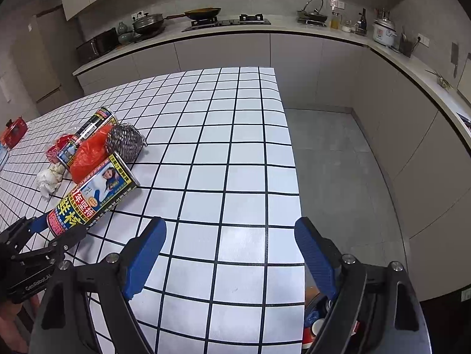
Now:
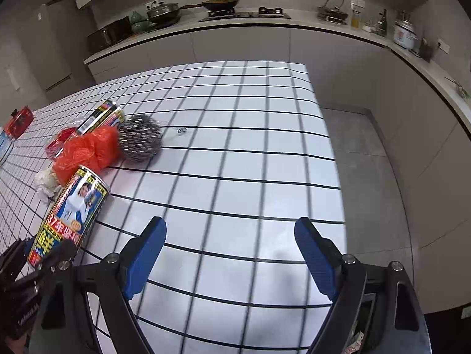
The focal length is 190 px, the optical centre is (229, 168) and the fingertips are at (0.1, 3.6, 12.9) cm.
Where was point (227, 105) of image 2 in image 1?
[201, 107]
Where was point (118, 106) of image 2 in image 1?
[111, 113]
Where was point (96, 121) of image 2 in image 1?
[93, 126]
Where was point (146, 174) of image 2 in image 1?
[133, 168]
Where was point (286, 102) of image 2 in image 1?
[252, 101]
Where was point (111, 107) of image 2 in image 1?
[105, 113]
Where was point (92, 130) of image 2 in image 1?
[90, 135]
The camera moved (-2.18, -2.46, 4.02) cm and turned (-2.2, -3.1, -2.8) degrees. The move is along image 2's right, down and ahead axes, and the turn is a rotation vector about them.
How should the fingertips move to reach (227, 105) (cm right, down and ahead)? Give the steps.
Same point in image 1: (201, 107)
Lens distortion: small
With the camera's turn undone = (201, 107) rotated by (2.2, 3.1, 2.8) degrees = (214, 98)
Parallax in x = 214 - 227 = -13 px
Pixels from centre = 214 - 229 = -15 px
Depth = (focal length × move right - pixels from centre × move ahead) / parallax = (190 × (-2.18) - (-15) × 4.02) / (-13) = (-414.2 - (-60.3)) / (-13) = -353.9 / (-13) = 27.2 cm
Right of the camera ≈ -0.3 cm
Down from the camera ≈ -9.3 cm
From the fingertips = (right, down, depth) - fingertips = (-0.3, -9.3, 27.2) - (0.1, 3.6, 12.9) = (-0.4, -12.9, 14.3) cm
If I closed now, would that point be between the fingertips? no
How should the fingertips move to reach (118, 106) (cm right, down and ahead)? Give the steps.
Same point in image 1: (111, 113)
Lens distortion: too large to triangulate
Depth by eye ≈ 23.4 cm
Right of the camera ≈ -16.4 cm
Down from the camera ≈ -9.1 cm
From the fingertips = (right, down, depth) - fingertips = (-16.4, -9.1, 23.4) - (0.1, 3.6, 12.9) = (-16.5, -12.7, 10.5) cm
If I closed now, would that point be between the fingertips? no
